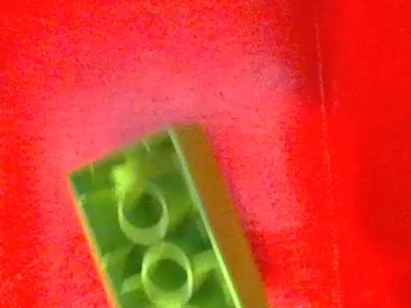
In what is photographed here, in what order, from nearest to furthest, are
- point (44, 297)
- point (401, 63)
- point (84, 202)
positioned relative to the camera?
1. point (401, 63)
2. point (84, 202)
3. point (44, 297)

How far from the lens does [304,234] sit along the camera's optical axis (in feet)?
0.527

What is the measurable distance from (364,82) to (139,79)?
6.2cm

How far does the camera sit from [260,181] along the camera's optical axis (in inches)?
6.36

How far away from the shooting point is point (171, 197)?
0.443 feet

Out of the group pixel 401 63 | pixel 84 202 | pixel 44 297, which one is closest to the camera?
pixel 401 63

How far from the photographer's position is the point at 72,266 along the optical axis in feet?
0.521

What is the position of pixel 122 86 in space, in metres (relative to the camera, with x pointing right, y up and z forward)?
(-0.024, 0.019, 0.161)

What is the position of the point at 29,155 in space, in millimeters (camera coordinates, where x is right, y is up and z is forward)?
(-51, 0, 159)

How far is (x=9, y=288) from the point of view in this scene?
6.19 inches

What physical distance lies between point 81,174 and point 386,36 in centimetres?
7.4

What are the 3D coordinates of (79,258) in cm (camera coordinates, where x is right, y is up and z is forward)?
(-3.7, -3.0, 15.9)

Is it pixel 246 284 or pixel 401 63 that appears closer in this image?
pixel 401 63

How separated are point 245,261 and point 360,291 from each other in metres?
0.029

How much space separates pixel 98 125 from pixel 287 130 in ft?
0.177

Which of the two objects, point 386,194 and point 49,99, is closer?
point 386,194

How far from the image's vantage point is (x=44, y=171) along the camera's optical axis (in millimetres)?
159

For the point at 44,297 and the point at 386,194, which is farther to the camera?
the point at 44,297

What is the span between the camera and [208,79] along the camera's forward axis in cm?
16.2

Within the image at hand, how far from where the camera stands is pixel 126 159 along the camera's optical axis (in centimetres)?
13.6

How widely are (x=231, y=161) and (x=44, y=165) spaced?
0.176 feet

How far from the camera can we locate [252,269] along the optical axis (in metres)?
0.155

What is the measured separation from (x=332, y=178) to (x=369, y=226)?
0.091ft
